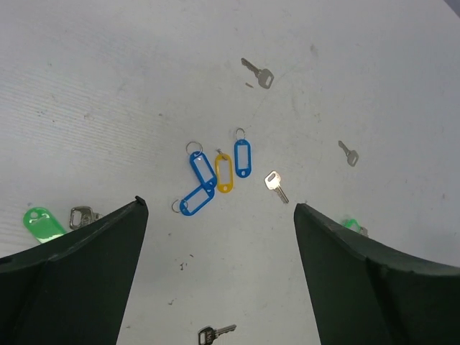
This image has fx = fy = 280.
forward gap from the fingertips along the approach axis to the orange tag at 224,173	0.143 m
